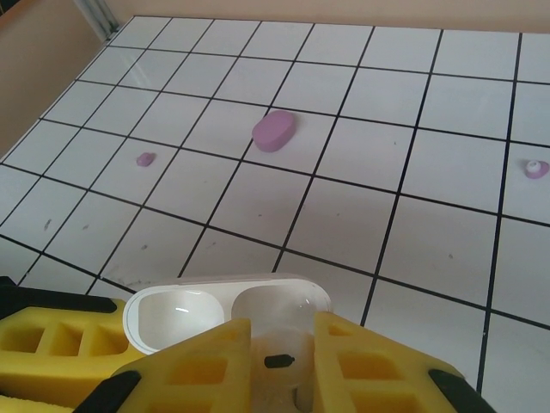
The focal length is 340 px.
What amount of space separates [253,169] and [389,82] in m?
0.225

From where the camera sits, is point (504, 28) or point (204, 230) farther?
point (504, 28)

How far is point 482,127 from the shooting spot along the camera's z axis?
15.61 inches

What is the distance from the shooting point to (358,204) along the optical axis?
0.378 meters

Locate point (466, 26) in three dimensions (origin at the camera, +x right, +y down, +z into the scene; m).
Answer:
(0.280, -0.268, 0.491)

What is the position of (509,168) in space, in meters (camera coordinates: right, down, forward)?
(0.254, -0.045, 0.364)

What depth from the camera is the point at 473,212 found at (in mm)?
347

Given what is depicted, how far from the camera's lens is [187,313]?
0.102m

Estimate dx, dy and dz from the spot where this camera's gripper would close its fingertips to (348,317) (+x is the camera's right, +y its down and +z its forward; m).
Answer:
(0.067, 0.067, 0.227)

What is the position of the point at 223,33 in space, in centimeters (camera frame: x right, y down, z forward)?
(-9.3, -31.6, 60.6)

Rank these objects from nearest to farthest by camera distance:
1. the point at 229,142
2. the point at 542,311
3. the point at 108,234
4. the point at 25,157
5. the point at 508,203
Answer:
the point at 542,311, the point at 508,203, the point at 108,234, the point at 229,142, the point at 25,157

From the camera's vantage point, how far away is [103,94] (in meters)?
0.586

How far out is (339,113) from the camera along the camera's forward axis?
1.487 ft

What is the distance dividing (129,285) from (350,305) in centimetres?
24.5

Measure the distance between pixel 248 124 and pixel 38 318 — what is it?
40.7 centimetres

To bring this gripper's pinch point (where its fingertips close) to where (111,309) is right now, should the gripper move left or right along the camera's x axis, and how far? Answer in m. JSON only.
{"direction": "left", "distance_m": 0.057}

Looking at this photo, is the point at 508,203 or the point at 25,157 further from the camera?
the point at 25,157

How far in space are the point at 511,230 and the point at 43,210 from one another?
1.887 feet

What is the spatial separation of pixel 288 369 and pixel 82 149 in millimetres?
549

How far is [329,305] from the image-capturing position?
97 millimetres

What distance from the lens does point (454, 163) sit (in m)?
0.380

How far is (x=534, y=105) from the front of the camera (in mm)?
398

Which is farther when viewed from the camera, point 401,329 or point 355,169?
point 355,169

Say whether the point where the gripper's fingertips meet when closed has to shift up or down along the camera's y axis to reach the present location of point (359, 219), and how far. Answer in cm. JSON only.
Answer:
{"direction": "up", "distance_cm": 2.4}

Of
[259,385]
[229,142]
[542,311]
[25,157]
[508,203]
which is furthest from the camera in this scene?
[25,157]

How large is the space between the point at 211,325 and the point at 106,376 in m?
0.033

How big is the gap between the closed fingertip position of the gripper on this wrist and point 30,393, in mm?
73
